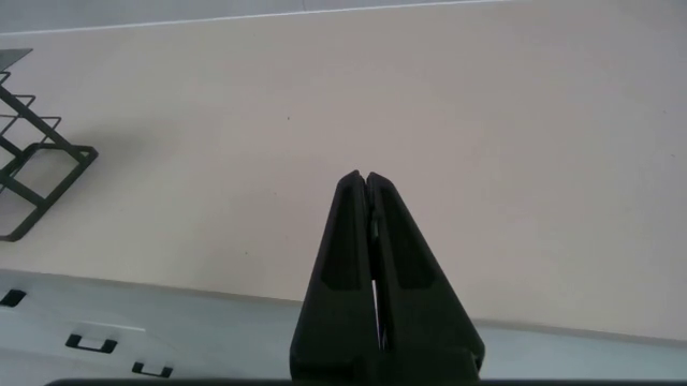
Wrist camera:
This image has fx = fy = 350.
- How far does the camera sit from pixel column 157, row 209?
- 40.5 centimeters
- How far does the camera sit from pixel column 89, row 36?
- 67.9 centimeters
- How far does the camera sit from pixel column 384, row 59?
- 52.0 centimeters
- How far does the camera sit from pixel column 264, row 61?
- 55.5 centimeters
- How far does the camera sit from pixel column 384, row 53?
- 53.1 centimeters
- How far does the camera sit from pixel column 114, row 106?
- 53.9 centimeters
